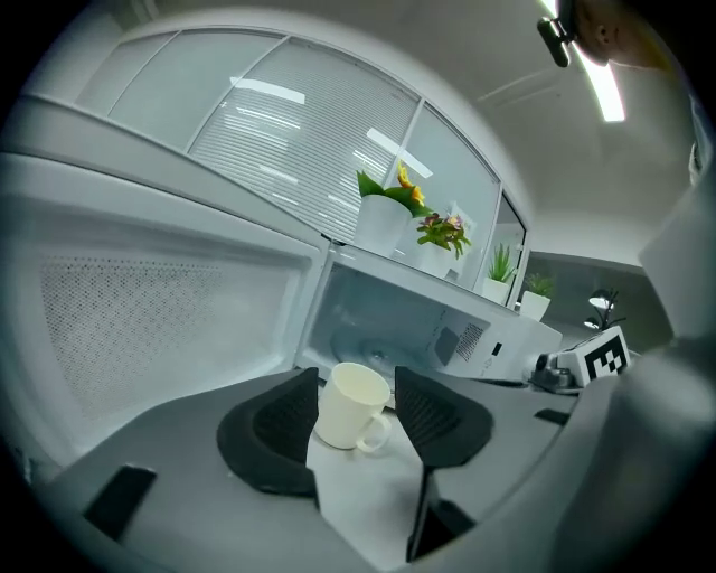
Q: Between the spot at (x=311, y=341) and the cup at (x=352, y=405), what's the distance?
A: Roughly 18.4 centimetres.
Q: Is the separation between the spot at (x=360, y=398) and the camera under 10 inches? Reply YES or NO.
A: YES.
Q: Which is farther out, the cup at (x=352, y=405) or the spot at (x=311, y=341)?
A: The spot at (x=311, y=341).
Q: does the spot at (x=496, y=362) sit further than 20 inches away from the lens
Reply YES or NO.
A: NO.
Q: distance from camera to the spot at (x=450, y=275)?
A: Roughly 116.5 centimetres.
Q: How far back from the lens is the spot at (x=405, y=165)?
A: Roughly 89.5 centimetres.
